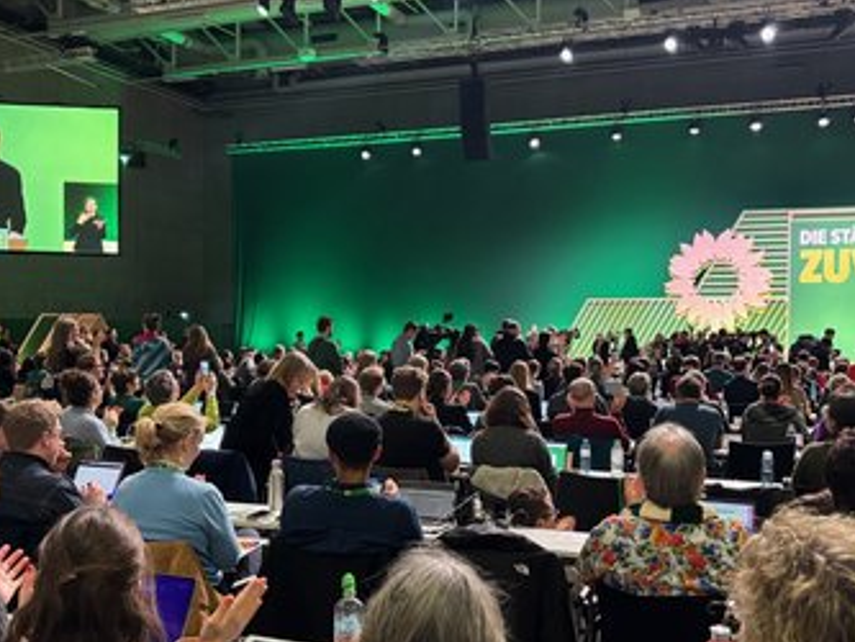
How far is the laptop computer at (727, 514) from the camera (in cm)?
423.4
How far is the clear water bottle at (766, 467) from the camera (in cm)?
585.0
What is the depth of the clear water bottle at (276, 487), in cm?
512.5
